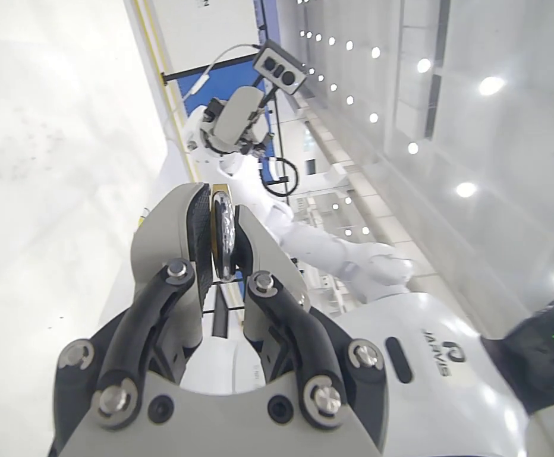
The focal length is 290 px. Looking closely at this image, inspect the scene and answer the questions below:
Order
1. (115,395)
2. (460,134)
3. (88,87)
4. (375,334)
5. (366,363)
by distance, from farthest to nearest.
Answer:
1. (460,134)
2. (375,334)
3. (88,87)
4. (366,363)
5. (115,395)

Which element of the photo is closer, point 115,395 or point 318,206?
point 115,395

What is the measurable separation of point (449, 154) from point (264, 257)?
6.726m

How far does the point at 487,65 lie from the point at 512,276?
11.356ft

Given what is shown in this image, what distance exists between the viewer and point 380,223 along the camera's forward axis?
6.816 m

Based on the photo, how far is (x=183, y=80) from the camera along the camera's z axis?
2.684 m

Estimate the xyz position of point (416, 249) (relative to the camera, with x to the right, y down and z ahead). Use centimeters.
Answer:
(290.1, 44.0, 648.7)

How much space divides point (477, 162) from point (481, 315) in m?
2.720

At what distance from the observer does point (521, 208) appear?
485.9 centimetres

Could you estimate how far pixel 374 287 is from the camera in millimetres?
651

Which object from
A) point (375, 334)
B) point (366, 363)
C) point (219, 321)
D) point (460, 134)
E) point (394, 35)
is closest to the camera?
point (366, 363)

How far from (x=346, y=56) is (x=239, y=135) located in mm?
8646

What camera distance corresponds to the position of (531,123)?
14.700 feet

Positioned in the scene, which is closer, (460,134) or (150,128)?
(150,128)

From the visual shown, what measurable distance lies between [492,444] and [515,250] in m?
5.836

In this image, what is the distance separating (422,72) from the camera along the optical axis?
5.838 metres

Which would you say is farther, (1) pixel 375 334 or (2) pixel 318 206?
(2) pixel 318 206

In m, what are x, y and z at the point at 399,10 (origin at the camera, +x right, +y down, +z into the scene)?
(2.509, -4.419, 5.818)

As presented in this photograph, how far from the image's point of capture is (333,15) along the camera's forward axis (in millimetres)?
7445

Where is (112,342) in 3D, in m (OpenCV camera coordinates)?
(-0.041, 0.029, 0.066)

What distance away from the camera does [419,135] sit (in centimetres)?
629.6

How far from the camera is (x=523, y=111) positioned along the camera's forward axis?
4.518 metres

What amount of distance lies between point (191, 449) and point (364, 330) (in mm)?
521
